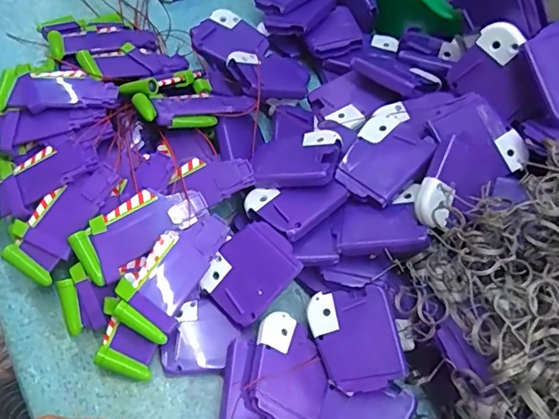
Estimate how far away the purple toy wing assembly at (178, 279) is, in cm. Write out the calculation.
Endpoints: (214, 214), (142, 336)
True size ≈ 9.3 cm
Size in pixels = √((214 - 142)² + (336 - 214)²) = 142 px
Focal length ≈ 470 px
Distance = focal length · true size / size in pixels = 470 · 9.3 / 142 = 30.8 cm
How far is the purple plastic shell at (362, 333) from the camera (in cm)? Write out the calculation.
Endpoints: (341, 291), (369, 391)
True size ≈ 6.6 cm
Size in pixels = √((369 - 341)² + (391 - 291)²) = 104 px
Distance = focal length · true size / size in pixels = 470 · 6.6 / 104 = 29.8 cm
